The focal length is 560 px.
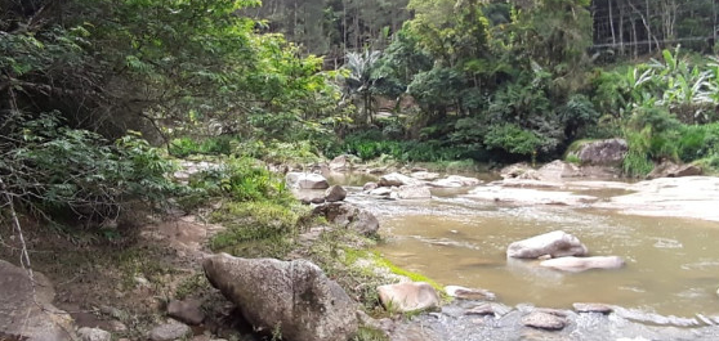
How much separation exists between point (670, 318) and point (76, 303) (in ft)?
18.6

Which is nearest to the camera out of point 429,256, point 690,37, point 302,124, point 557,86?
point 302,124

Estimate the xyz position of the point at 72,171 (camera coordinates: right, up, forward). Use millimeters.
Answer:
(-2156, -9, 4185)

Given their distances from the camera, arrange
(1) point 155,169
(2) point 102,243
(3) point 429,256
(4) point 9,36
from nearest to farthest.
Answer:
(4) point 9,36
(1) point 155,169
(2) point 102,243
(3) point 429,256

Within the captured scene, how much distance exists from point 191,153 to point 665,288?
6528 mm

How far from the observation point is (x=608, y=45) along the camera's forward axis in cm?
4008

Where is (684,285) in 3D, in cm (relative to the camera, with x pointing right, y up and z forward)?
(407, -143, 718)

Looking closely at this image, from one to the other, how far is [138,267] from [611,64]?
39591 millimetres

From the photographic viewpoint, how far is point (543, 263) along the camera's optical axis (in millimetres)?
8060

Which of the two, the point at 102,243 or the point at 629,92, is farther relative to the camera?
the point at 629,92

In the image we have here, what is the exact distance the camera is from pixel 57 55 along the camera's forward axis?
169 inches

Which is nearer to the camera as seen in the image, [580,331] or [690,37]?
[580,331]

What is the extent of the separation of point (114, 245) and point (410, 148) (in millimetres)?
24012

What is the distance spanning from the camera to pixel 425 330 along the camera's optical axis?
533 centimetres

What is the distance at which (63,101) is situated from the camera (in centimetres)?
573

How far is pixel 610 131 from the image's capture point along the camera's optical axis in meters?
25.0

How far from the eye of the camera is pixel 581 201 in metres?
15.0

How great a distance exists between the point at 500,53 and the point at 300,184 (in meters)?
15.2

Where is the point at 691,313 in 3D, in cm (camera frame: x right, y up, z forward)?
(352, -152, 610)

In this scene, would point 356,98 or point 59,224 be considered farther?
point 356,98

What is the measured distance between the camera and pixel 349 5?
4208 cm

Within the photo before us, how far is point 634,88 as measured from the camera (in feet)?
88.9

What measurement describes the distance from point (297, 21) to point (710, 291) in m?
34.2
